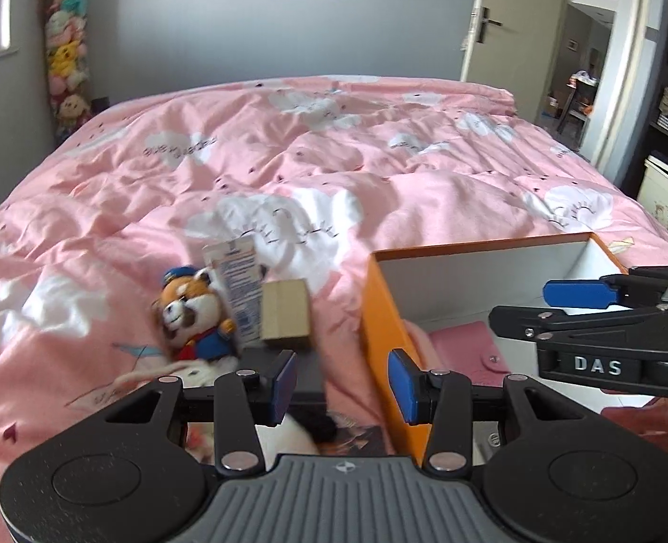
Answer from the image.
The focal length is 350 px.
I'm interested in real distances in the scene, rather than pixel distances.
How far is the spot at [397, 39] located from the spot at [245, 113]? About 163.0cm apart.
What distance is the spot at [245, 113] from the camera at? Somewhere near 72.6cm.
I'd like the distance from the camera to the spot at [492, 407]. The camera is 8.8cm from the spot at [492, 407].
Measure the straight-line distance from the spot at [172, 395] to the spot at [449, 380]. I'd say 7.8cm.
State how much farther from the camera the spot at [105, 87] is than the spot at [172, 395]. 153.4cm, approximately.
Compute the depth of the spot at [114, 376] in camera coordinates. 23.1cm.
